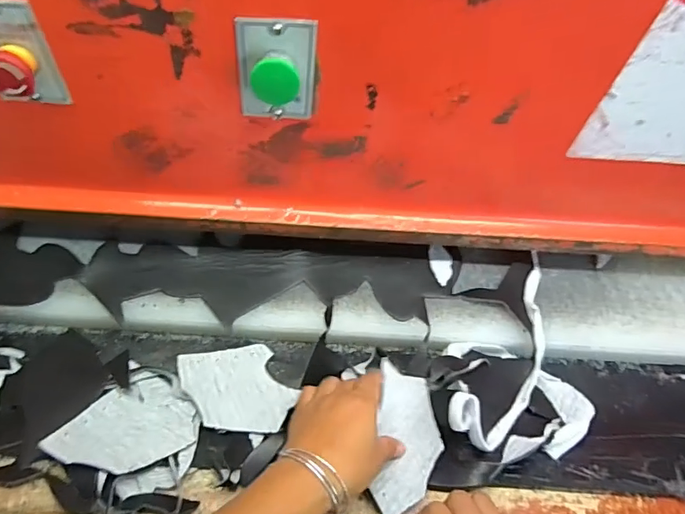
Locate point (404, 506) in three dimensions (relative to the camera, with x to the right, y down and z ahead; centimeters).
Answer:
(5.5, 22.6, 43.4)

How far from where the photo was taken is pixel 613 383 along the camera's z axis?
56.8cm

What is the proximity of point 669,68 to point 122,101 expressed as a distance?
45.3 cm

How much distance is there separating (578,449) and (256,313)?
0.357 m

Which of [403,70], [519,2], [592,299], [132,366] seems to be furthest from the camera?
[592,299]

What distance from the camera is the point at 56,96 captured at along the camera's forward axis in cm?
39.7

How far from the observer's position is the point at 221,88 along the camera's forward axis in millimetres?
398

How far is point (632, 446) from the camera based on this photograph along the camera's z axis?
0.507 meters

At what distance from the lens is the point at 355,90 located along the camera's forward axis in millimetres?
407

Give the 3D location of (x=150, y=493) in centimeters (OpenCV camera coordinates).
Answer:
(-17.7, 21.7, 42.3)

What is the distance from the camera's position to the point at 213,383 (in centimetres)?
49.2

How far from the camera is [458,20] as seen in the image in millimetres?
356

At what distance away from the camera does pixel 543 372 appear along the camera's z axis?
0.553 metres

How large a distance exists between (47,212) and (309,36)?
0.380 m

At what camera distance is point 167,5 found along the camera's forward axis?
0.339 metres

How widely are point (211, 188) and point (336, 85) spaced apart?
0.181m

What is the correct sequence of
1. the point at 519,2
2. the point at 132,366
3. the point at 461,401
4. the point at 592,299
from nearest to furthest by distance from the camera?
the point at 519,2, the point at 461,401, the point at 132,366, the point at 592,299

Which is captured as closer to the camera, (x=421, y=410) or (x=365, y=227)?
(x=421, y=410)

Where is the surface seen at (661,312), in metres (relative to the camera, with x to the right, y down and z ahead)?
(0.372, 0.066, 0.584)

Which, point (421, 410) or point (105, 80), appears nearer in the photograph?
point (105, 80)

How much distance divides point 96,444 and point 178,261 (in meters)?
0.211

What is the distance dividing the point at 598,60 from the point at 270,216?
0.328 metres

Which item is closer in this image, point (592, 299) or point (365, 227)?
point (365, 227)
